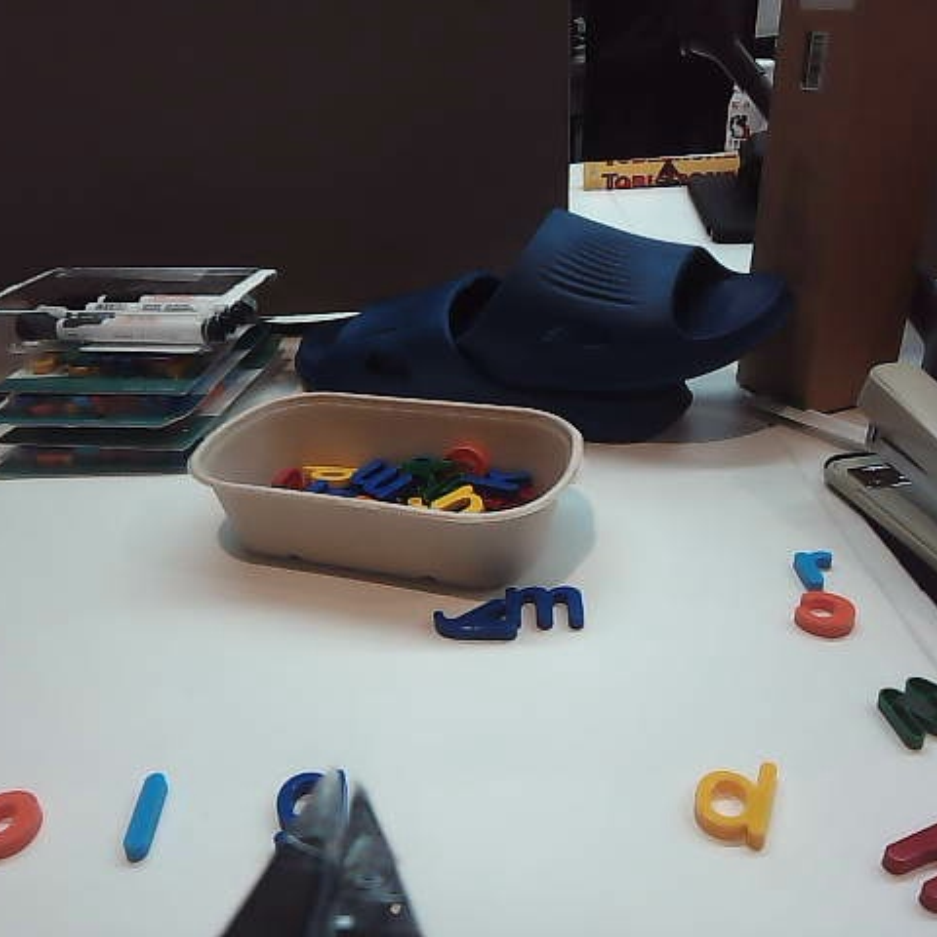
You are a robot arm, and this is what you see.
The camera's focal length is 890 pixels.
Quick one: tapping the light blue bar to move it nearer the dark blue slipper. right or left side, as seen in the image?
Left.
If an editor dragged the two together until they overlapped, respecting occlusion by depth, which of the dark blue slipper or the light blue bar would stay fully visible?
The light blue bar.
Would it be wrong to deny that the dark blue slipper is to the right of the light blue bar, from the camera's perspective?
Yes.
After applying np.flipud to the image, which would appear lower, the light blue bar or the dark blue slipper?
The dark blue slipper.
